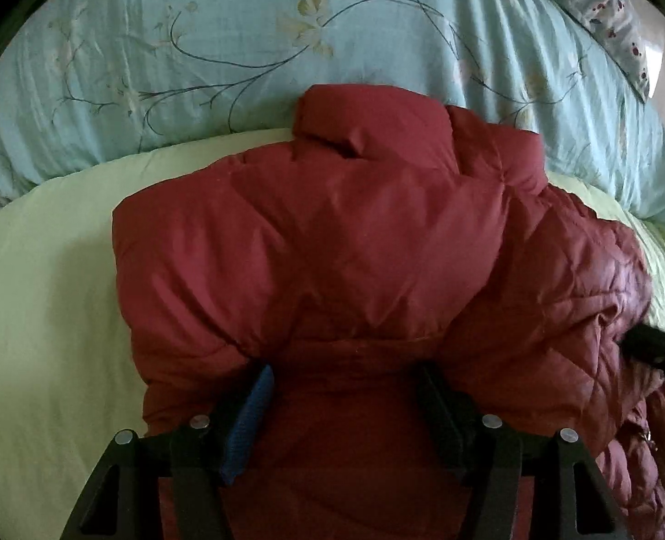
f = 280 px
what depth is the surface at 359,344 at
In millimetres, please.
~99 millimetres
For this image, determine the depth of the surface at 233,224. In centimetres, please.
~10.0 centimetres
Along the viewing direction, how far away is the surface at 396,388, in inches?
~4.0 inches
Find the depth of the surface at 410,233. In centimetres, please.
~10.5 centimetres
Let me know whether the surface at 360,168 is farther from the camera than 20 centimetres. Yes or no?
no
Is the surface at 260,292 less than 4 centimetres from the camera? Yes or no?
no
